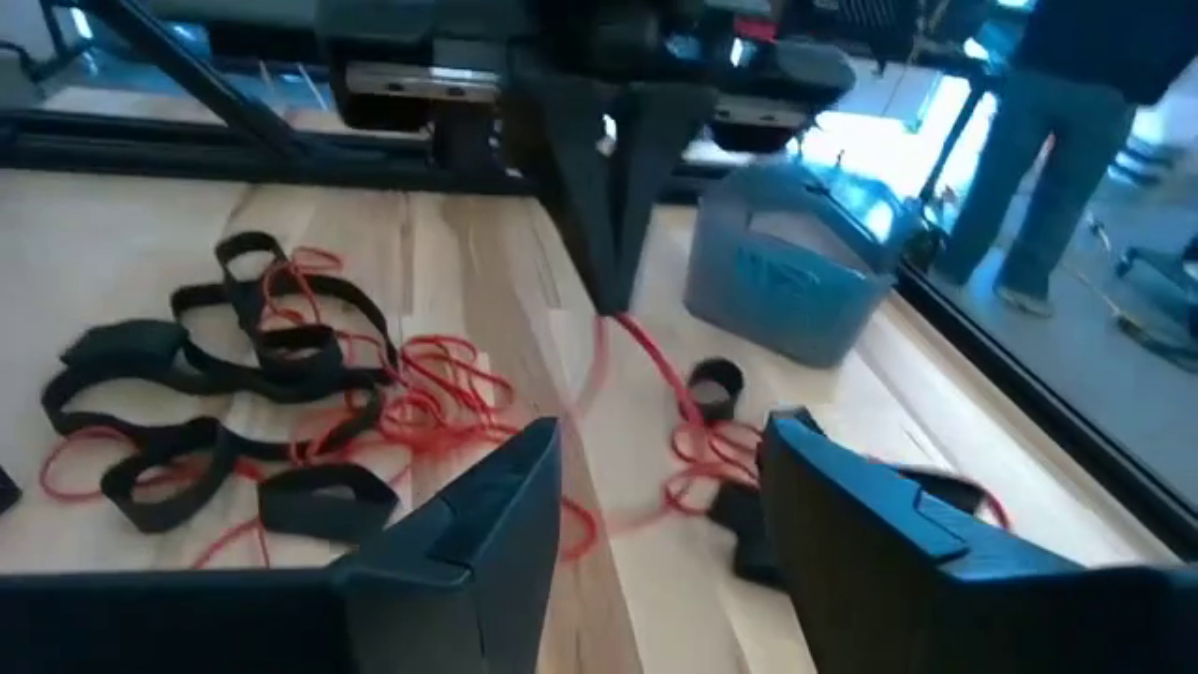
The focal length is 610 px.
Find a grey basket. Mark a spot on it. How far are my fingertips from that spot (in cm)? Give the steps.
Where the fingertips would meet: pixel (669, 441), depth ~ 10.9 cm
Grey basket: pixel (792, 270), depth ~ 39.2 cm
Forward = object depth - fingertip depth = 39.2 - 10.9 = 28.3 cm
Right of the fingertips ~ 10.7 cm
Down from the fingertips ~ -6.2 cm
Distance = sqrt(forward**2 + right**2 + down**2) = sqrt(28.3**2 + 10.7**2 + (-6.2)**2) = 30.9 cm
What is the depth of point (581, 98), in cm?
19.2
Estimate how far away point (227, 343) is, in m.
0.338
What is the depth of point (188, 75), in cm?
43.9
